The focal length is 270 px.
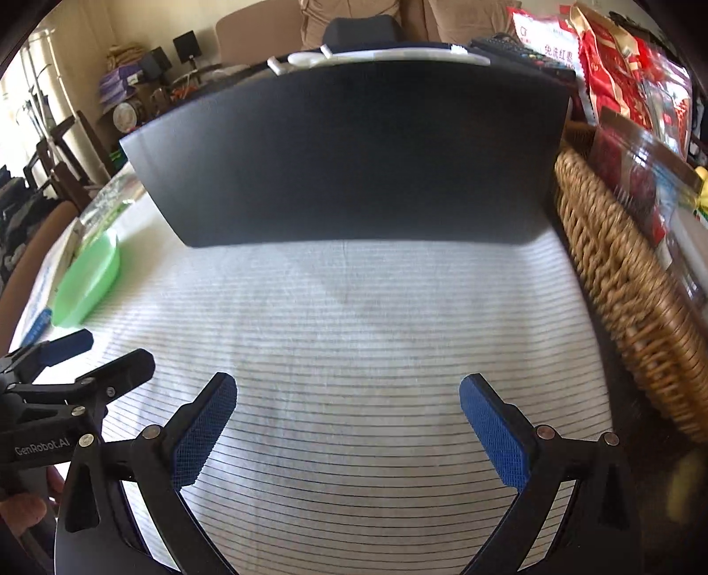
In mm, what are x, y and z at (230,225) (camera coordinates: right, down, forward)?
(-91, -53, 193)

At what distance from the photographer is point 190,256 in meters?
0.21

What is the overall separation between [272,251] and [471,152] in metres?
0.15

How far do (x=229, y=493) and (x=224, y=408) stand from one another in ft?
0.20

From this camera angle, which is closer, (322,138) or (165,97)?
(322,138)

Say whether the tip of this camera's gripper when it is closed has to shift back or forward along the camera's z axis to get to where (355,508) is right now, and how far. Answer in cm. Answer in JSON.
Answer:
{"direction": "back", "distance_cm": 3.3}

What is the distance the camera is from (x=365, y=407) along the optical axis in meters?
0.12

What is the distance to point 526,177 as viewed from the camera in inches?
5.00

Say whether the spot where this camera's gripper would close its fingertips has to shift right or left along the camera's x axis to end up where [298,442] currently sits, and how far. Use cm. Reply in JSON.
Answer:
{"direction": "left", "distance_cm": 2.5}

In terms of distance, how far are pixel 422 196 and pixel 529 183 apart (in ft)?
0.23

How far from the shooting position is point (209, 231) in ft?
0.66

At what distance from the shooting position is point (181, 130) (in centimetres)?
12.2

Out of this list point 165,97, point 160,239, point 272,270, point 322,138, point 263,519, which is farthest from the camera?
point 165,97

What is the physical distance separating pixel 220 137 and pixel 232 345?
0.13 meters

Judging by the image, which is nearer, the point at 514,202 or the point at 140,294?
the point at 514,202

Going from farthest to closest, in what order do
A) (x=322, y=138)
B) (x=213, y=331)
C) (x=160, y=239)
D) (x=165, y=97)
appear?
(x=165, y=97), (x=160, y=239), (x=213, y=331), (x=322, y=138)

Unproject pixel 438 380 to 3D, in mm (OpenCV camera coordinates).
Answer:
(45, 43, 126)

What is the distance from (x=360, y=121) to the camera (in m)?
0.12

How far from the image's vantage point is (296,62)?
24.1cm

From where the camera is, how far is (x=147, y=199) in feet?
1.04

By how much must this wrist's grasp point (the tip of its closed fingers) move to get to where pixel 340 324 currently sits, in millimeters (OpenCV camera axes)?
(-5, -19, 24)

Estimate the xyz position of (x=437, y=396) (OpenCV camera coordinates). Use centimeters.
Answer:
(4.4, 5.0, 12.2)

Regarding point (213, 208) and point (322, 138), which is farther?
point (213, 208)

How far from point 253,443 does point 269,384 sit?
0.04m

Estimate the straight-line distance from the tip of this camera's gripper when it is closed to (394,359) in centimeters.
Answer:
2.4

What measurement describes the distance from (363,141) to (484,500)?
18.9cm

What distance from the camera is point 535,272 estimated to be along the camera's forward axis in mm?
151
